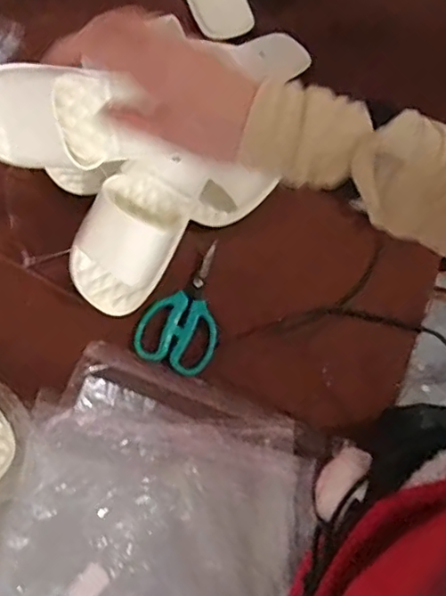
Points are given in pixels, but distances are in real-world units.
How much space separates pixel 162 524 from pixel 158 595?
2.33 inches

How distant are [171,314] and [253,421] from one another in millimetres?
144

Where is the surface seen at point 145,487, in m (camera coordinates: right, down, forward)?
(-0.077, 0.182, 0.558)

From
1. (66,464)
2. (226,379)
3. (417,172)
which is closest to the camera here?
(417,172)

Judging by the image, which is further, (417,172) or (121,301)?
(121,301)

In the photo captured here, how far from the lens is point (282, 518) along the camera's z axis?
542mm

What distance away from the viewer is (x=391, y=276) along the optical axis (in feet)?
2.160

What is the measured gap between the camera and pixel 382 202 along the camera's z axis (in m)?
0.344

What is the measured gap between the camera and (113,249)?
1.963 ft

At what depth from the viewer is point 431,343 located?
1.430 meters

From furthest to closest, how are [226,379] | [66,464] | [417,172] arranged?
[226,379] > [66,464] > [417,172]

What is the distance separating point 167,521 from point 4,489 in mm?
158

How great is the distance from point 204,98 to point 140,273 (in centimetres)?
30.0

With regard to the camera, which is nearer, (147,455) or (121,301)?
(147,455)

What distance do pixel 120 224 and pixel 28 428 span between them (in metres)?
0.227

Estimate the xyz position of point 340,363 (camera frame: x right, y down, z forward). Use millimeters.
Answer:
(120, 67, 630)

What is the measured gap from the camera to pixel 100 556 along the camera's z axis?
53.1cm

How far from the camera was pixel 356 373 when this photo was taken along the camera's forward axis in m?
0.628

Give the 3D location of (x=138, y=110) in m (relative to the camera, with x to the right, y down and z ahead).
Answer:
(-0.050, -0.110, 0.332)

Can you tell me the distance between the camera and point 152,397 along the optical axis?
597mm

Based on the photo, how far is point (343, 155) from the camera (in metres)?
0.325

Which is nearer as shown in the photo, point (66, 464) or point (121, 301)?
point (66, 464)

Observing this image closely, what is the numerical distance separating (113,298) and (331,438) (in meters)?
0.271
